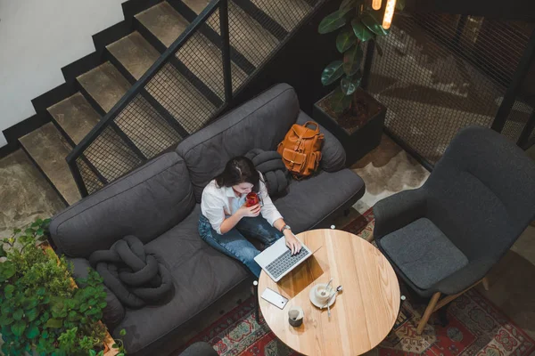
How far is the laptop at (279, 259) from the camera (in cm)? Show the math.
Edge pixels: (266, 272), (302, 243)
Real size: about 29.3 cm
Size in the image = sqrt((302 - 266)^2 + (272 - 243)^2) = 46 px
Focal length: about 580 px
Depth = focal length * real size / size in the image = 580 * 29.3 / 46 = 369.4 cm
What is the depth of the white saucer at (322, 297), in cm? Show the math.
Edge pixels: (309, 295), (336, 295)
Real size: about 16.5 cm
Size in the image = 336 - 309 = 27 px
Depth = focal length * real size / size in the image = 580 * 16.5 / 27 = 354.4 cm
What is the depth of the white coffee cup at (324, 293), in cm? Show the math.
Edge pixels: (323, 283), (323, 303)
Real size: about 11.6 cm
Size in the image = 303 - 283 = 20 px
Depth = focal length * real size / size in the image = 580 * 11.6 / 20 = 336.4 cm
